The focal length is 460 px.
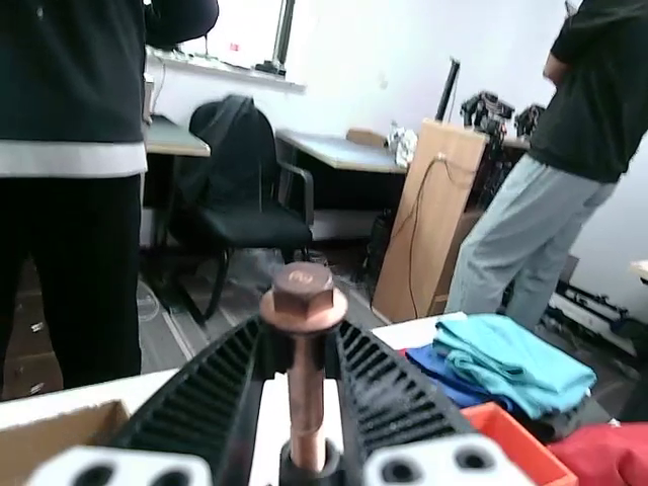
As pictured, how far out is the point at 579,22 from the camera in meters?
1.336

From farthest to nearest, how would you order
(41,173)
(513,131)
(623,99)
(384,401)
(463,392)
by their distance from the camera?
(513,131) > (623,99) > (41,173) > (463,392) > (384,401)

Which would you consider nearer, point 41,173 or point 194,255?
point 41,173

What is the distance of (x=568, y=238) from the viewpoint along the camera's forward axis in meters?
1.708

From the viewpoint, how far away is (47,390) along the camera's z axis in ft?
4.204

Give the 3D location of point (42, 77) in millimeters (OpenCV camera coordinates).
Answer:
(-435, -253, 703)

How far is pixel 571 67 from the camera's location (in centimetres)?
141.7

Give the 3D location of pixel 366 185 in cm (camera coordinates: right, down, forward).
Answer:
(25.3, -34.9, 283.0)

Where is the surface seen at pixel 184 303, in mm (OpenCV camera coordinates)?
(-638, 278, 2077)

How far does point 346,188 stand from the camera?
9.057 ft

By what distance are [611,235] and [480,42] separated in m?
1.452

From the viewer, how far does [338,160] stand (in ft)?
6.886

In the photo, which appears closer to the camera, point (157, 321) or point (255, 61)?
point (157, 321)

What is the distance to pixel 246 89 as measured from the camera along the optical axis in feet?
7.651

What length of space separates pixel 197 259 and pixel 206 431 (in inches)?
93.57

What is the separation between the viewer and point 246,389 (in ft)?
0.323

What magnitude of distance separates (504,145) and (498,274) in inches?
27.38

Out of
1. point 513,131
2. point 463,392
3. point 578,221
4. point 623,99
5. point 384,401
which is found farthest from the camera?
point 513,131

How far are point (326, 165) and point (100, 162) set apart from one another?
6.201 feet

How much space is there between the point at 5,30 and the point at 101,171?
0.805 ft

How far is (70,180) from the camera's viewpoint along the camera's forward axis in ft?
2.673

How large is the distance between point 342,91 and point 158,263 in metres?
1.401

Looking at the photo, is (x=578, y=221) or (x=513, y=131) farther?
(x=513, y=131)
